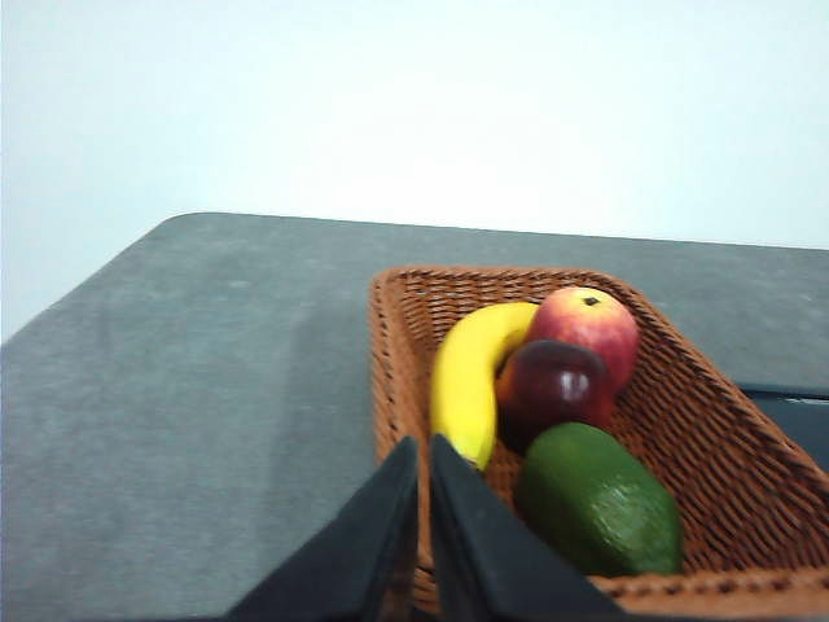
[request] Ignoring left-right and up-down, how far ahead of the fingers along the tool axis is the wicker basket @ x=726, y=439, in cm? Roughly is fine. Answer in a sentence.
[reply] Depth-wise, along the approach, the wicker basket @ x=726, y=439 lies in front of the fingers by 15 cm.
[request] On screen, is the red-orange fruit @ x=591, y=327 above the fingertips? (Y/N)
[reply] Y.
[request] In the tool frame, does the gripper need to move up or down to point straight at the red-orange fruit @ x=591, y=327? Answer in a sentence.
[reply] For pointing at the red-orange fruit @ x=591, y=327, the required vertical shift in the gripper's frame is down.
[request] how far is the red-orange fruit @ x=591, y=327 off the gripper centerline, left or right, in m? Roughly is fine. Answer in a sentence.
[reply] Relative to the jaws, the side-to-side position of the red-orange fruit @ x=591, y=327 is 0.10 m to the right.
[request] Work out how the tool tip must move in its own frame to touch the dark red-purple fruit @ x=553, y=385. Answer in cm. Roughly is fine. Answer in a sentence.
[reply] In gripper coordinates, the offset from the fingertips to the dark red-purple fruit @ x=553, y=385 is 7 cm to the right, 7 cm down and 17 cm forward.
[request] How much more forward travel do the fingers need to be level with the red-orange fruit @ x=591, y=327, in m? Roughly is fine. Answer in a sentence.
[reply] For the fingertips to be even with the red-orange fruit @ x=591, y=327, the arm must advance 0.22 m.
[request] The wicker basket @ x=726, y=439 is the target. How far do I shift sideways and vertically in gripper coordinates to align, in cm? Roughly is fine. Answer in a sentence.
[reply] To center the wicker basket @ x=726, y=439 on the tool axis, the gripper moves 15 cm to the right and 9 cm down.
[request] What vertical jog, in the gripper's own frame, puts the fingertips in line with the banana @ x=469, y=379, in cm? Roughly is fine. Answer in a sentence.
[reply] In the tool frame, the vertical correction needed to align with the banana @ x=469, y=379 is 8 cm down.
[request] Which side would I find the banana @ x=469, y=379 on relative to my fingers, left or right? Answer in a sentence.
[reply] Aligning the TCP with the banana @ x=469, y=379 requires a shift to the right.
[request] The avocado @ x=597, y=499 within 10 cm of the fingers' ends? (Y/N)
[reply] N
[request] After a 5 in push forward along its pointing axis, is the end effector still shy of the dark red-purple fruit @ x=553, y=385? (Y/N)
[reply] Y
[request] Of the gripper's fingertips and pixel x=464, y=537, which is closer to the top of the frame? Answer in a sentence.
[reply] The gripper's fingertips are nearer the top of the frame than pixel x=464, y=537.
